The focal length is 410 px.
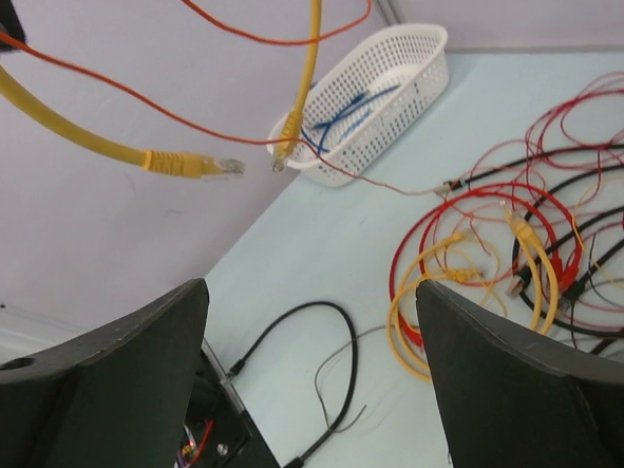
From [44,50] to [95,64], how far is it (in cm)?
6.7

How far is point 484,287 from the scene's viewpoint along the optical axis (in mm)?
462

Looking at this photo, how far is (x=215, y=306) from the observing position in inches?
28.86

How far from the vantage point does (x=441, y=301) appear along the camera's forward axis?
0.395 feet

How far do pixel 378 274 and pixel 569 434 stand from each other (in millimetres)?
507

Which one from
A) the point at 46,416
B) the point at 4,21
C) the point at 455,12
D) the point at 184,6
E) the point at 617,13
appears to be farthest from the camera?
the point at 455,12

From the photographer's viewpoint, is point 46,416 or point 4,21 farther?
point 4,21

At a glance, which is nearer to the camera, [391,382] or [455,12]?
[391,382]

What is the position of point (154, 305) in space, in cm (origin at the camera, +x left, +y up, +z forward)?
(4.4, -2.0, 11.4)

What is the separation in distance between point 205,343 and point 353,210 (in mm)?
329

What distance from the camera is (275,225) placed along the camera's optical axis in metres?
0.781

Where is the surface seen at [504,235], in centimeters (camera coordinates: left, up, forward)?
(-22.9, -0.1, 48.9)

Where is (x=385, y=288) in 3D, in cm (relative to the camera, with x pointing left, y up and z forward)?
(-9.7, -7.2, 54.1)

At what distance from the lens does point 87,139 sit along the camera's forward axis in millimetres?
149

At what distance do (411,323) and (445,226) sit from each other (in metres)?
0.143

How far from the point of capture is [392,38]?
81.4 centimetres

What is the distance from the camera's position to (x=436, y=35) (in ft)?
2.322

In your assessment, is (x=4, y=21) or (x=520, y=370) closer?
(x=520, y=370)

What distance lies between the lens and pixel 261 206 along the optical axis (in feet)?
2.879

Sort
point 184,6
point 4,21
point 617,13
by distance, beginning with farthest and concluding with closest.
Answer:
point 184,6, point 617,13, point 4,21

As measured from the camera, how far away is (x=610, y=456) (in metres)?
0.056

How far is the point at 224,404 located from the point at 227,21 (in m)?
0.627

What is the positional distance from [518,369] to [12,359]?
518 millimetres
